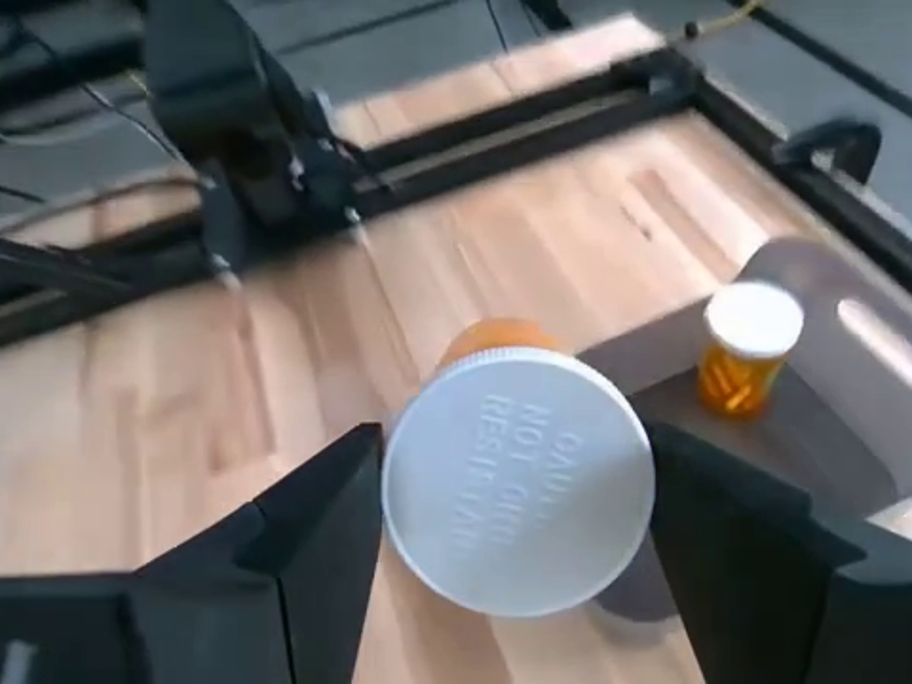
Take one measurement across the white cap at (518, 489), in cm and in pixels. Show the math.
Actual size ≈ 4.6 cm
Edge pixels: (518, 346), (518, 616)
Apparent size = 616 − 346 = 270 px
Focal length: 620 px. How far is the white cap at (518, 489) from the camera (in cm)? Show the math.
Depth = focal length × actual size ÷ apparent size = 620 × 4.6 ÷ 270 = 10.6 cm
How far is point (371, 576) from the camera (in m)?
0.094
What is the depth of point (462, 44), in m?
2.420
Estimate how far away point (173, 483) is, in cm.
38.3
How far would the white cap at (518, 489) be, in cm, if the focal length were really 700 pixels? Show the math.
Depth = focal length × actual size ÷ apparent size = 700 × 4.6 ÷ 270 = 11.9 cm
